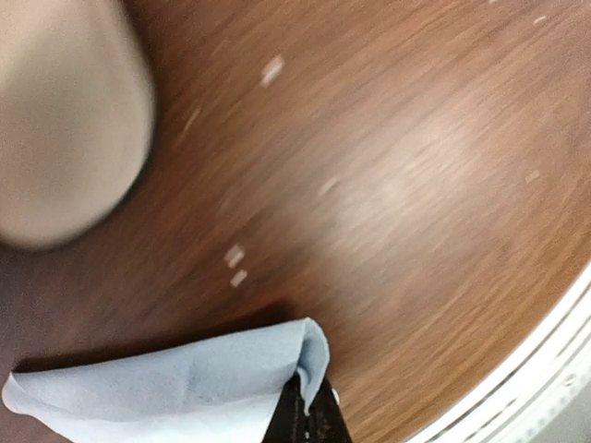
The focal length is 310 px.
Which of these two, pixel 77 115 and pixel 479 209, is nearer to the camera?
pixel 77 115

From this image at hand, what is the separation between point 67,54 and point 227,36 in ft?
0.155

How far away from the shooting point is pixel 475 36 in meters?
0.076

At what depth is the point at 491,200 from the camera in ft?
0.305

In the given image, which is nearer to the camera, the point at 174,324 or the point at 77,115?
the point at 77,115

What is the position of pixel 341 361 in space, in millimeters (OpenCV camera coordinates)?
(13, 45, 101)

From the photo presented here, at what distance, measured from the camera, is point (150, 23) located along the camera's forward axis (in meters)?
0.063

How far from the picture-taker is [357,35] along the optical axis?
72mm

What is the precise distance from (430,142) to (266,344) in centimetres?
7.5

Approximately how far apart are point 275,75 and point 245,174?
2.7 centimetres

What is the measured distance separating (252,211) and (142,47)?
0.055m

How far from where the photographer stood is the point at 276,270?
0.287 feet

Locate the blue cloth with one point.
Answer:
[157, 397]

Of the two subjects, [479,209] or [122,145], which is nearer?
[122,145]

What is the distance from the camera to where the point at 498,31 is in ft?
0.250

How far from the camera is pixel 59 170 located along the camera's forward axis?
0.225 ft

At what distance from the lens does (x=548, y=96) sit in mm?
85

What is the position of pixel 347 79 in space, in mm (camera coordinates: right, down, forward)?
(12, -40, 75)
